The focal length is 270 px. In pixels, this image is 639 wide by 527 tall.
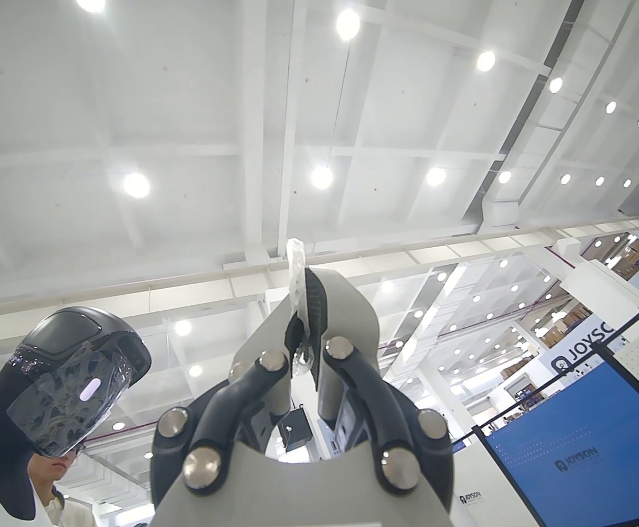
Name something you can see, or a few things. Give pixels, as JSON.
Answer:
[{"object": "thin clear film", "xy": [296, 263]}]

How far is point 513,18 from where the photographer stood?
3.879m

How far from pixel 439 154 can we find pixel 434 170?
288 millimetres

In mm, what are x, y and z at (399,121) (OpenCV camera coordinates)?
(1295, -2314, 4451)

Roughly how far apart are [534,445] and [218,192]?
15.245 feet

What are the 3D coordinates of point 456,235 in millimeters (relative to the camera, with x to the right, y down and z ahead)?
(3152, -585, 6226)

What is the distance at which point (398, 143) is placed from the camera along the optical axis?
15.323 ft

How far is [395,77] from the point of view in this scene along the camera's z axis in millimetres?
4019

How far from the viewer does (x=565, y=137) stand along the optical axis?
5.221m

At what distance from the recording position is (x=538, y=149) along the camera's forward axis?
5.316 m

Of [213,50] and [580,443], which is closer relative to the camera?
[580,443]

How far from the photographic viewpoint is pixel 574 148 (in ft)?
18.164

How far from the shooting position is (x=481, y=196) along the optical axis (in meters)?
6.171

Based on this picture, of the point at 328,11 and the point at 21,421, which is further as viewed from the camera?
the point at 328,11

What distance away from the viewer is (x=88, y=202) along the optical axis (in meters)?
3.701

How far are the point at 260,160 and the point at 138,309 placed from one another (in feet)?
8.904

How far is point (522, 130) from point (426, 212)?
2451 millimetres

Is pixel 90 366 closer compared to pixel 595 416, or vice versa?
pixel 90 366
